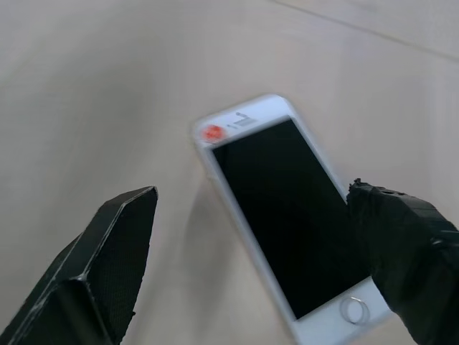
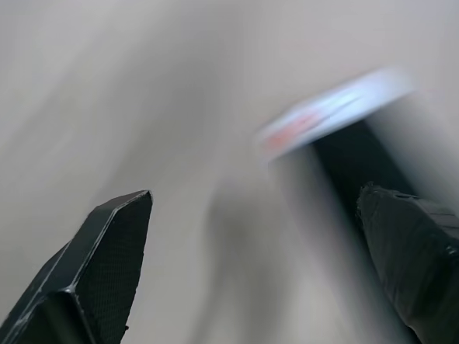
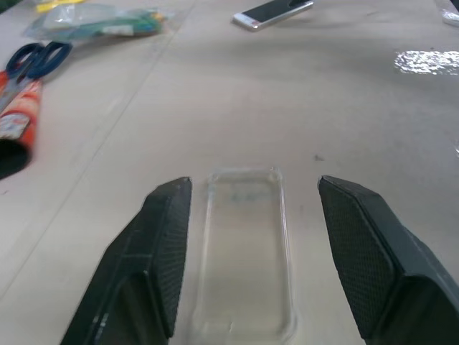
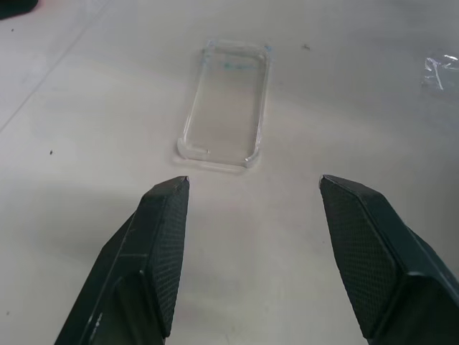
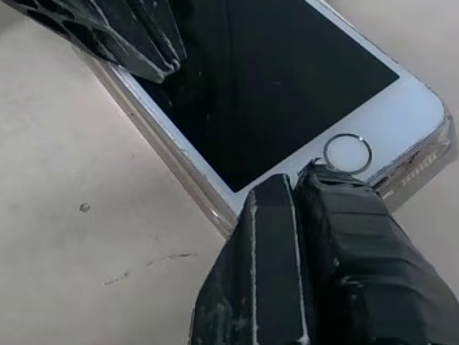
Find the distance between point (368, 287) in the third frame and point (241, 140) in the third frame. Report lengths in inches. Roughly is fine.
7 in
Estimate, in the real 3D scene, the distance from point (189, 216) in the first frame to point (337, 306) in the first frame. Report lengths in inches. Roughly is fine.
3 in
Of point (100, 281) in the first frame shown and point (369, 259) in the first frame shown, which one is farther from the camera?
Point (369, 259) in the first frame shown
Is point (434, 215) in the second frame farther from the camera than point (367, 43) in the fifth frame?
No
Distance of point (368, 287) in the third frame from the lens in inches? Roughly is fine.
3 in
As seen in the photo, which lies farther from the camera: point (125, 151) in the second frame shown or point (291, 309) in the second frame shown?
Point (125, 151) in the second frame shown
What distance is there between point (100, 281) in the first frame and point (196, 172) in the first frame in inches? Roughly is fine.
3 in
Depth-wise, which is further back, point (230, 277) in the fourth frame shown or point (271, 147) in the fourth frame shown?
Point (271, 147) in the fourth frame shown
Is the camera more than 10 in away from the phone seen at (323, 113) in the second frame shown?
No
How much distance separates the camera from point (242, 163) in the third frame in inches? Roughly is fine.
9 in
